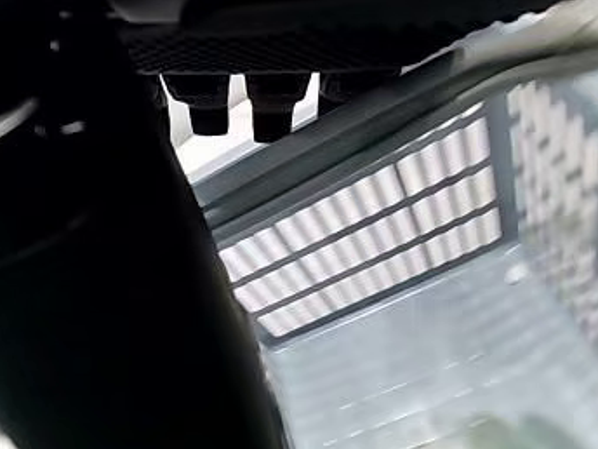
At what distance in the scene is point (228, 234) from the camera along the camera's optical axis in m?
0.131

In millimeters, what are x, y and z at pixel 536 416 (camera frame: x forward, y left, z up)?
(341, -145, -119)

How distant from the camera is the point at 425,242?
38.8 cm

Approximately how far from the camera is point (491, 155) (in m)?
0.346

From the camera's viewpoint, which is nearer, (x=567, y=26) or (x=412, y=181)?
(x=567, y=26)

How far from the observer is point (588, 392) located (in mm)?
338

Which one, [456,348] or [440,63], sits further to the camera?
[456,348]

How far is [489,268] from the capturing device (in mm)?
407

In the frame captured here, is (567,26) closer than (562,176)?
Yes

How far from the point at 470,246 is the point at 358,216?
98 millimetres

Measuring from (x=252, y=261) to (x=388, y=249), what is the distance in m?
0.099

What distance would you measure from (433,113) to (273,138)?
37 millimetres

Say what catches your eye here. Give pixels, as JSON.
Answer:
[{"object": "wire handle", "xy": [588, 14]}]

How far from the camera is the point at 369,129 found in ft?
0.405

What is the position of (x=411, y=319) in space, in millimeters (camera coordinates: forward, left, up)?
(408, -84, -72)

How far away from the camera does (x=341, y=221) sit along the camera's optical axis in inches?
13.97

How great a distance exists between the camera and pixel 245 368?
0.070 metres

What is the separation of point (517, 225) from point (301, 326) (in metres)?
0.174
